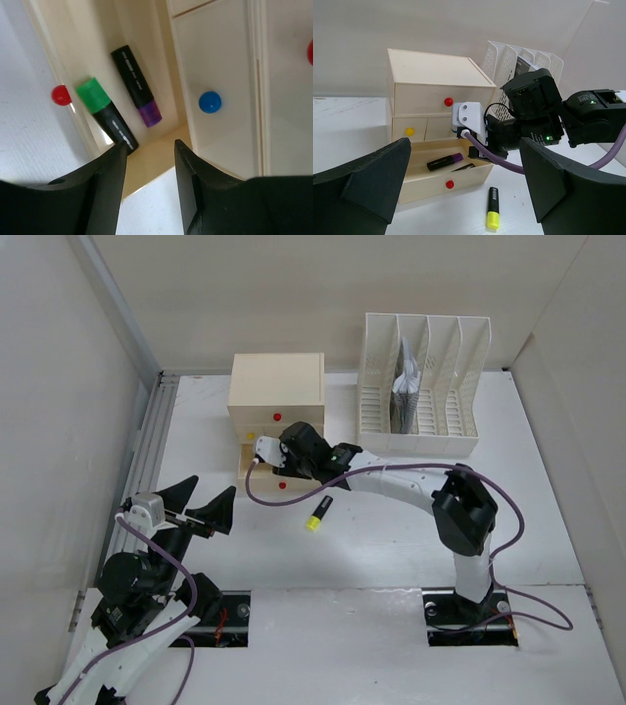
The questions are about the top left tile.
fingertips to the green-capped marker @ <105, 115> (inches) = 3.7
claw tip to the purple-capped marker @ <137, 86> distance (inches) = 4.2
